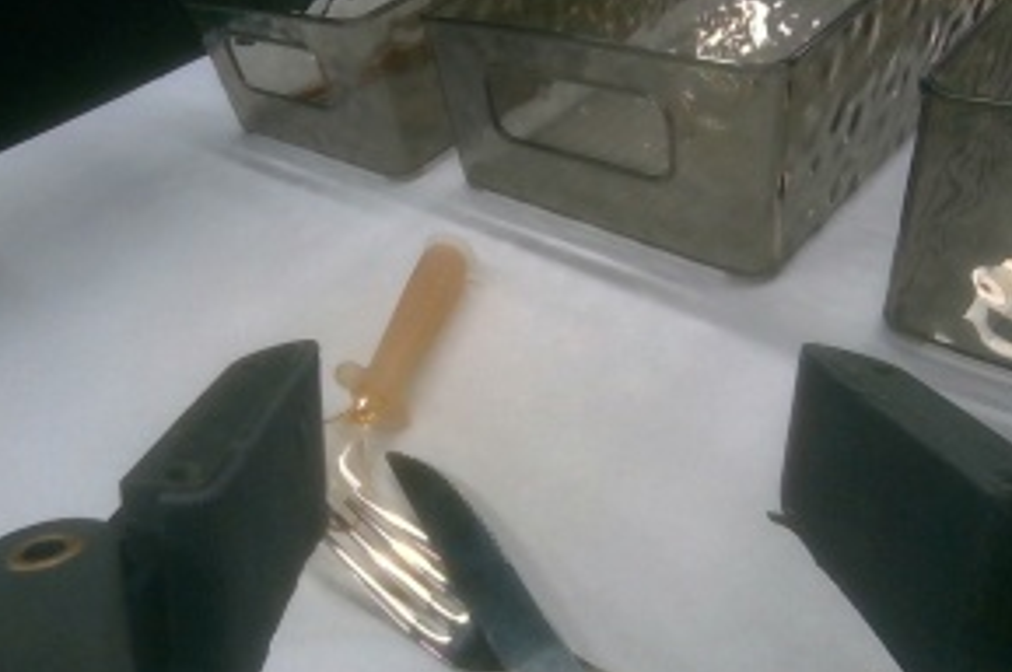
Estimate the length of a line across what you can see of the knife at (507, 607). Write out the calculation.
Physical span ≈ 1.3 cm
Opposite edges: (481, 624), (528, 594)
Span in the image = √((528 − 481)² + (624 − 594)²) = 56 px
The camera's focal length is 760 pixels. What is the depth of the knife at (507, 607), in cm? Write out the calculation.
Depth = focal length × physical span ÷ span in the image = 760 × 1.3 ÷ 56 = 17.6 cm
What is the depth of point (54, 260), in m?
0.368
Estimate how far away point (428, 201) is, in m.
0.340
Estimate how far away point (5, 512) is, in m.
0.248
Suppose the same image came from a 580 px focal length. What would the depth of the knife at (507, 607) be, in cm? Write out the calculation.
Depth = focal length × physical span ÷ span in the image = 580 × 1.3 ÷ 56 = 13.5 cm
